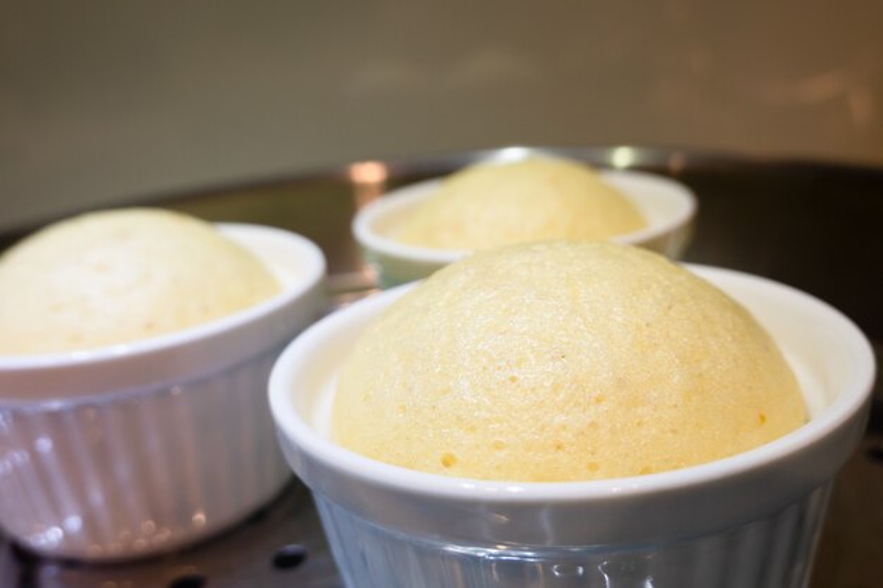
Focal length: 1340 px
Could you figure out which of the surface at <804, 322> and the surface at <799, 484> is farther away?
surface at <804, 322>
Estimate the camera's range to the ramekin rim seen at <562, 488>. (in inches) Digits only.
7.5
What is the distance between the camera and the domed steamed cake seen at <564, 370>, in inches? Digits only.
8.3
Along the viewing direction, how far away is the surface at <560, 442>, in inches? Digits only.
8.1
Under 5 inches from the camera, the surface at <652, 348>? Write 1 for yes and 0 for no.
0
